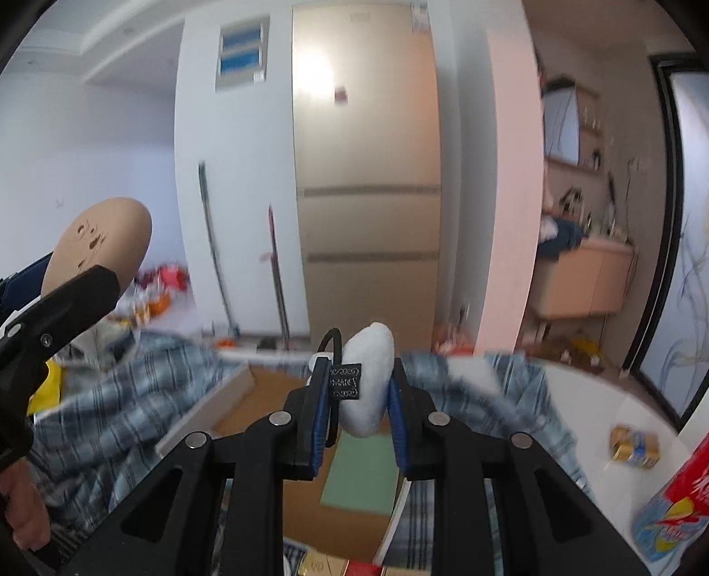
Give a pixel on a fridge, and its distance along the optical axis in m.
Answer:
[369,172], 0.912 m

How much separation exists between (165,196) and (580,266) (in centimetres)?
386.8

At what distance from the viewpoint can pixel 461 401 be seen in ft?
0.991

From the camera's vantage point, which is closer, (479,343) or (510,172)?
(510,172)

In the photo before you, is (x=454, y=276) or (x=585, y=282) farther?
(x=454, y=276)

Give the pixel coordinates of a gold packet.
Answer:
(634, 446)

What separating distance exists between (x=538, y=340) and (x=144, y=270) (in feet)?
12.391

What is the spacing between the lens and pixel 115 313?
191.2 cm

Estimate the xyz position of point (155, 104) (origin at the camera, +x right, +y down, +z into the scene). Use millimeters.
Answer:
(-2337, -2184, 2108)

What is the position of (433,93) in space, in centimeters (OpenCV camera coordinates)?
(27.9, -69.4, 78.5)

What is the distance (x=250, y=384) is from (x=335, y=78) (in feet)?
3.201

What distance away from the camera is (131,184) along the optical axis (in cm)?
214.2

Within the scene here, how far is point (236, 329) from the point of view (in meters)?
1.776

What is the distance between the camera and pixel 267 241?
1.544 m

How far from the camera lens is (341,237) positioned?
1005 millimetres

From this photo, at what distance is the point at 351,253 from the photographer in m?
1.026

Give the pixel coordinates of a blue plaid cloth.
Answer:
(129, 398)

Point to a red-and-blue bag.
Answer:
[677,513]

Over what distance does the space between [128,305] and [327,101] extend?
249.1cm

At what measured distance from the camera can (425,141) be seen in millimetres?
858

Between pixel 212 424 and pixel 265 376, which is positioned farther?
pixel 265 376
